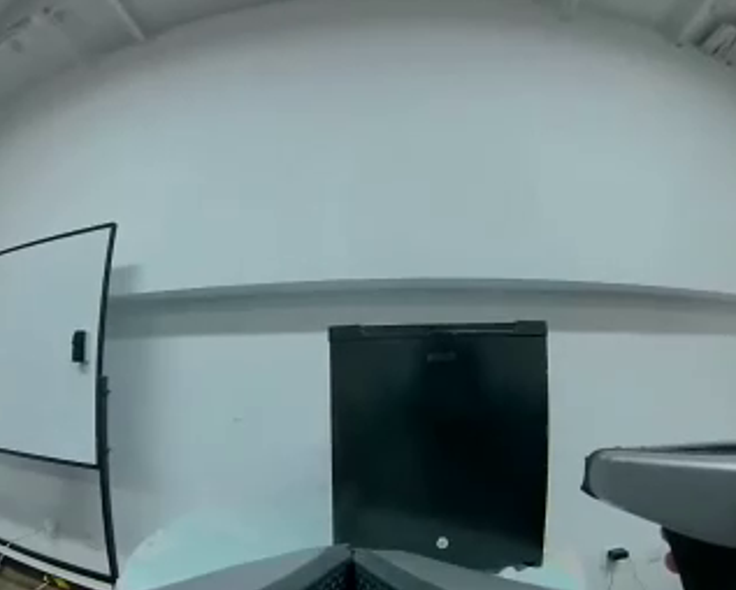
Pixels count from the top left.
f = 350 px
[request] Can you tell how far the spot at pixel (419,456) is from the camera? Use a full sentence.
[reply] The distance from the camera to the spot at pixel (419,456) comes out to 56.5 centimetres.
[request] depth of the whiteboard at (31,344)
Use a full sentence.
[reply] The whiteboard at (31,344) is at a depth of 103.4 centimetres.
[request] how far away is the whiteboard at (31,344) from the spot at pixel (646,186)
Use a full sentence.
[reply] A straight line from the spot at pixel (646,186) to the whiteboard at (31,344) would be 251.0 centimetres long.
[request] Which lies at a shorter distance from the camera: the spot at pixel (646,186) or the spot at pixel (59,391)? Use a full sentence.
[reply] Checking the spot at pixel (646,186) against the spot at pixel (59,391), the one with less depth is the spot at pixel (59,391).
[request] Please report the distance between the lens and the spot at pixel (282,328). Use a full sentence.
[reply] The spot at pixel (282,328) appears at a camera distance of 130.0 centimetres.
